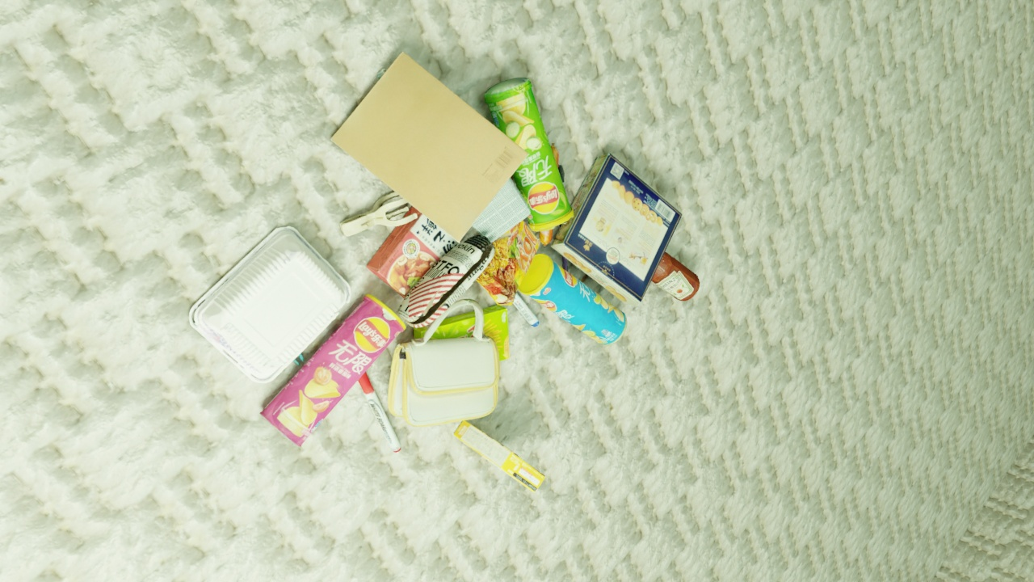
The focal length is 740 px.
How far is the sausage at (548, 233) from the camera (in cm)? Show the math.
Opposite edges: (558, 150), (543, 245)
Actual size: about 15.2 cm
Size in pixels = sqrt((558 - 543)^2 + (245 - 150)^2) = 96 px
Distance from the camera = focal length * actual size / size in pixels = 740 * 15.2 / 96 = 117.2 cm
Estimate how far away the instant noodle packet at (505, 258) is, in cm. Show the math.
Opposite edges: (526, 222), (490, 297)
Actual size: about 12.5 cm
Size in pixels = sqrt((526 - 490)^2 + (297 - 222)^2) = 83 px
Distance from the camera = focal length * actual size / size in pixels = 740 * 12.5 / 83 = 111.4 cm
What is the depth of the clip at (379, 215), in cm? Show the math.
Opposite edges: (343, 234), (408, 203)
Actual size: about 9.7 cm
Size in pixels = sqrt((408 - 343)^2 + (234 - 203)^2) = 72 px
Distance from the camera = focal length * actual size / size in pixels = 740 * 9.7 / 72 = 99.7 cm
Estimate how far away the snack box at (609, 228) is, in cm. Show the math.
Opposite edges: (643, 181), (593, 279)
Actual size: about 18.2 cm
Size in pixels = sqrt((643 - 593)^2 + (279 - 181)^2) = 110 px
Distance from the camera = focal length * actual size / size in pixels = 740 * 18.2 / 110 = 122.4 cm
